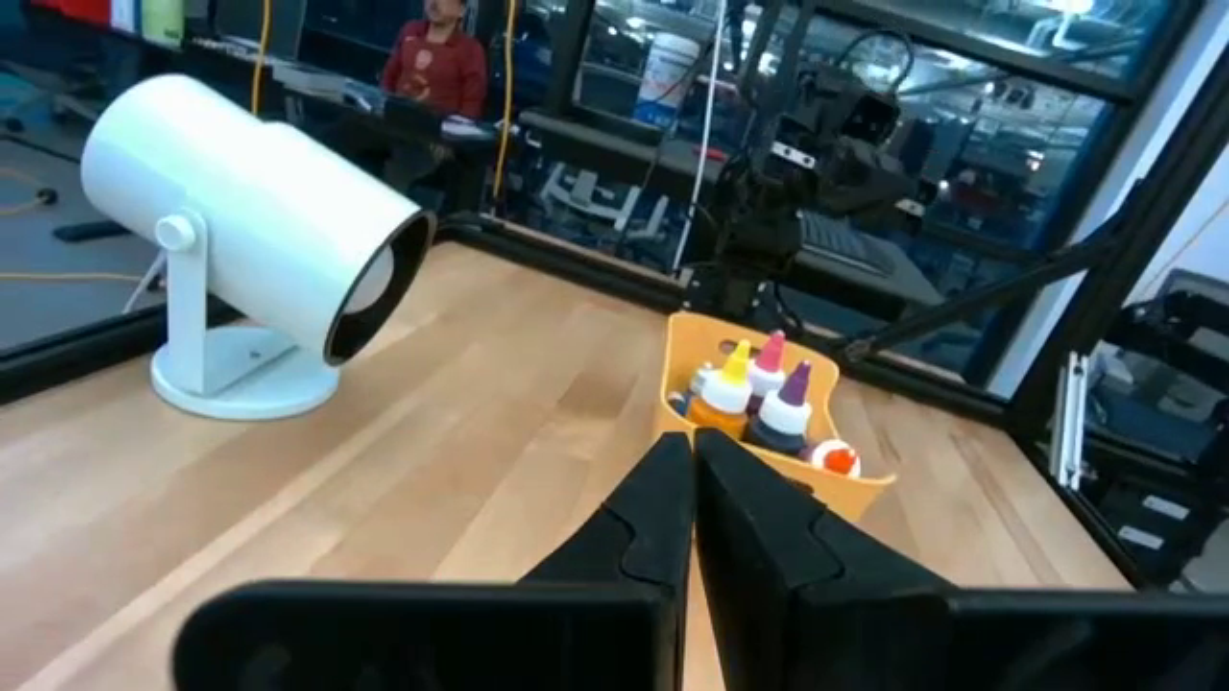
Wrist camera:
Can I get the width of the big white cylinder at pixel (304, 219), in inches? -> 3.6 inches
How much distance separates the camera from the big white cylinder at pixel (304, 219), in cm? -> 31.5 centimeters
